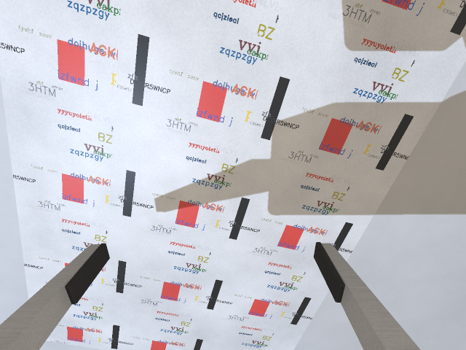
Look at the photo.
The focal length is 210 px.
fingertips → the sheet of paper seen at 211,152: 5 centimetres
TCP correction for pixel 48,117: Left by 8 centimetres, up by 6 centimetres
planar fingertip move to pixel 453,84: Right by 12 centimetres, up by 7 centimetres
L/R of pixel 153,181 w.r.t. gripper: Left
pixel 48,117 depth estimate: 11 centimetres
